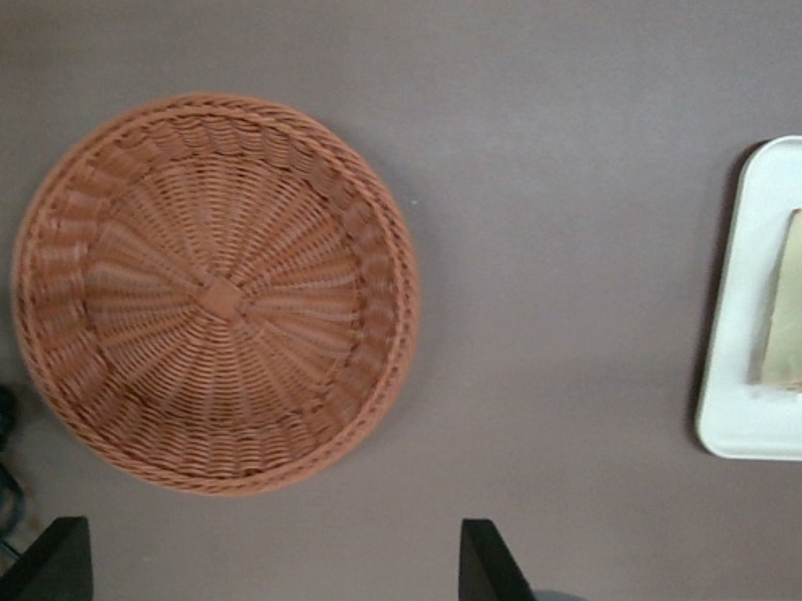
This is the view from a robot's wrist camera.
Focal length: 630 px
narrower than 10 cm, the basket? no
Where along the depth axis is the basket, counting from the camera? 48.8 cm
